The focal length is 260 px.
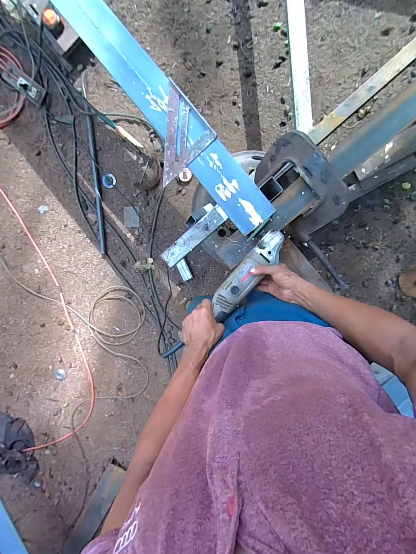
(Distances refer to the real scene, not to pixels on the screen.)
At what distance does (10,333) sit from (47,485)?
1063 millimetres

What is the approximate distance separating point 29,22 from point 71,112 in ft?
1.460

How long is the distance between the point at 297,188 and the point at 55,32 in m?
1.422

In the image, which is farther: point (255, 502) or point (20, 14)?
point (20, 14)

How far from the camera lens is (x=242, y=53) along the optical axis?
1.222 m

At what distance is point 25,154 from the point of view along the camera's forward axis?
1414 millimetres

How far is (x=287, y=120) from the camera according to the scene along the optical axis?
122.7 centimetres

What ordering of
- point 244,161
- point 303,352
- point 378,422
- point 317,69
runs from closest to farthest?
1. point 378,422
2. point 303,352
3. point 244,161
4. point 317,69

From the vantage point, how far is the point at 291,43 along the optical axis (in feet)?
3.089

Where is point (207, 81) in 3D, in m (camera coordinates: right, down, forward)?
(-0.001, -0.949, 1.257)

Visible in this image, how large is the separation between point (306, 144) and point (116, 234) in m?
1.082

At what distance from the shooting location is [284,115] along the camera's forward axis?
1.228m

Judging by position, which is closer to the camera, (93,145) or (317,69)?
(317,69)

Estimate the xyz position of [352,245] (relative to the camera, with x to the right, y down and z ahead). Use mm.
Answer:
(709, -154, 1272)

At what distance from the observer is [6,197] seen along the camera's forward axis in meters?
1.454

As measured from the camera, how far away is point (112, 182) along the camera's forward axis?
1380 millimetres

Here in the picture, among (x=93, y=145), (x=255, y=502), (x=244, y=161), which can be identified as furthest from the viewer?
(x=93, y=145)

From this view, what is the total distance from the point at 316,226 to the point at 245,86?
93.5 centimetres

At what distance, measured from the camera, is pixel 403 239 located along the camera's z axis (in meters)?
1.240

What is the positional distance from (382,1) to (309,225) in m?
1.248

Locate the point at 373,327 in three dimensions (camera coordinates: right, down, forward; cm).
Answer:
(24.8, 7.6, 38.9)

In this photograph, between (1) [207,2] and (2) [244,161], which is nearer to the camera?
(2) [244,161]

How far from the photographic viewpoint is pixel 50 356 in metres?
1.584
